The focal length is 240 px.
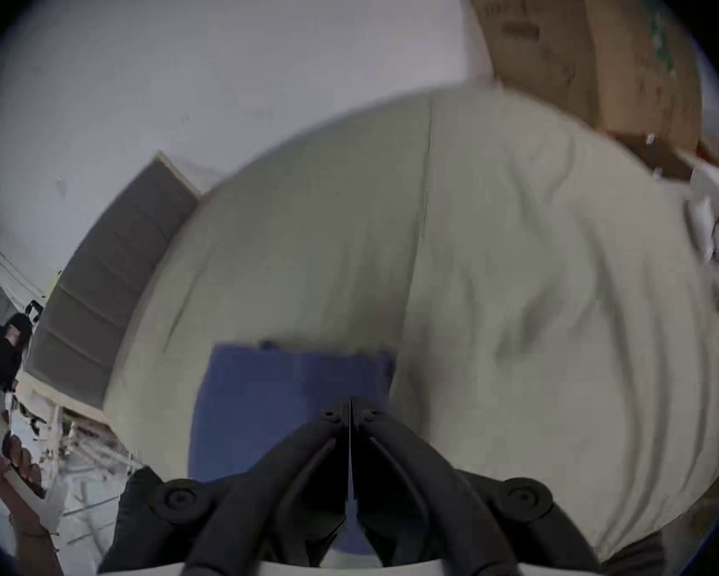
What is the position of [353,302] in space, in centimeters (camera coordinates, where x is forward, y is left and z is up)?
(24.9, 0.6, -1.5)

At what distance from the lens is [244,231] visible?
0.47 m

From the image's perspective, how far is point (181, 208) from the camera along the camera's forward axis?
0.95m

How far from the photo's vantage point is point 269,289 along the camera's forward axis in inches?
12.63

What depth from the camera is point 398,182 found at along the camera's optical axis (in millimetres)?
340

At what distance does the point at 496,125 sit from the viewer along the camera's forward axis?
1.146ft

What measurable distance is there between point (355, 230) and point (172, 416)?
15.78 inches

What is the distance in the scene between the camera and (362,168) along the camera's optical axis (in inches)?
16.18

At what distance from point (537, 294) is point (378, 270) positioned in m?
0.16

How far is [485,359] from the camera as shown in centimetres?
16.8

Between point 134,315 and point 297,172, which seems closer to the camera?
point 297,172

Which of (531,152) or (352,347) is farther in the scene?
(531,152)

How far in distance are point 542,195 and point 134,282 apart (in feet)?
3.97

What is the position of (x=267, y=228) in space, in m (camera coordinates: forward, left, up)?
(0.425, 0.171, 0.112)

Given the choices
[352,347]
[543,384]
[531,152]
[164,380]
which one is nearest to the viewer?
[543,384]

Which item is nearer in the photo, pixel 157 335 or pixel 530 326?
pixel 530 326

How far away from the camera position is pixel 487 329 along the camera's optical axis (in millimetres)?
180

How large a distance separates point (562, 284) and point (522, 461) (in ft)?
0.49

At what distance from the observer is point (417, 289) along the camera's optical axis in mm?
228

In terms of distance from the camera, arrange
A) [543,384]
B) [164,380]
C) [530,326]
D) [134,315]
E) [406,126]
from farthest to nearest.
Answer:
1. [134,315]
2. [406,126]
3. [164,380]
4. [530,326]
5. [543,384]

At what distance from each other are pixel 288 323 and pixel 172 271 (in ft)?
1.93

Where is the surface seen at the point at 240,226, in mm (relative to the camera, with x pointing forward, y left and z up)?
(497, 268, 142)

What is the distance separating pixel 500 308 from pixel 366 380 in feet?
0.42
